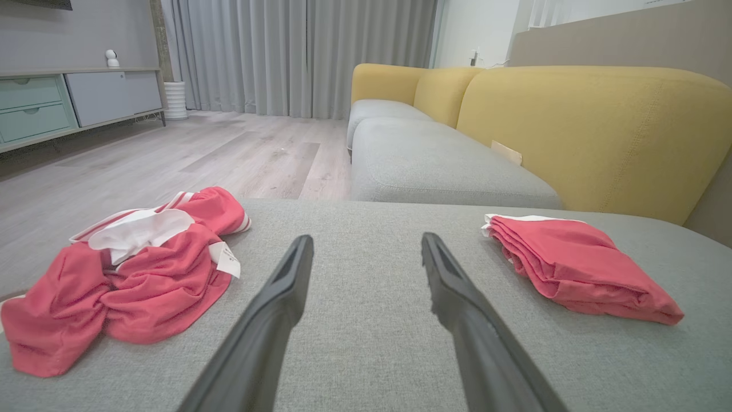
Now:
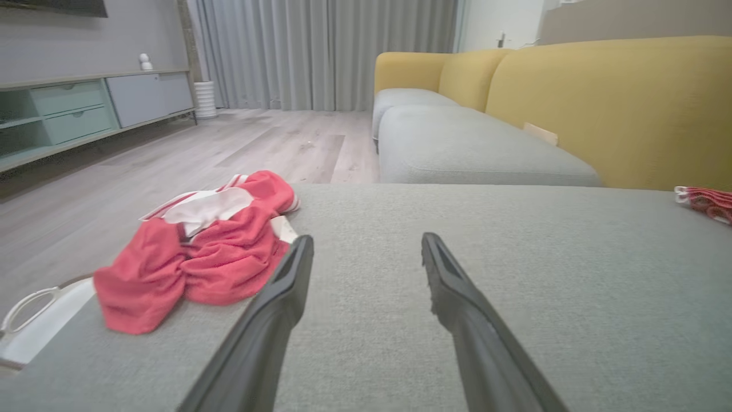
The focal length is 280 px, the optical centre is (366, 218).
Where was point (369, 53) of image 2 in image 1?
[348, 62]
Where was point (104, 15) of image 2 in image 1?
[68, 7]
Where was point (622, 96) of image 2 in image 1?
[581, 121]
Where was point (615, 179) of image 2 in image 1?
[574, 200]
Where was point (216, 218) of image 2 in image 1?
[147, 244]
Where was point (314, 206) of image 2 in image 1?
[266, 226]
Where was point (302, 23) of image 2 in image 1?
[280, 29]
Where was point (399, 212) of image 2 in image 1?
[355, 234]
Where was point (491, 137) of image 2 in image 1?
[458, 155]
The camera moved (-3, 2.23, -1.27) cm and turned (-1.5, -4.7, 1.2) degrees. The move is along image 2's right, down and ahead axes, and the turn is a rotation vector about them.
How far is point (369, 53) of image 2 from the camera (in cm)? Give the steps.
Match in image 1: (348, 62)
Lens distortion: small
With the camera's turn undone = (348, 62) rotated by (1.5, 4.7, -1.2) degrees = (368, 53)
Shift in x = 368 - 369 = -1 px, too small to triangulate
Depth ~ 346.4 cm
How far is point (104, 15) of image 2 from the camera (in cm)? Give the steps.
Match in image 1: (68, 7)
Lens distortion: too large to triangulate
Depth ~ 192.4 cm
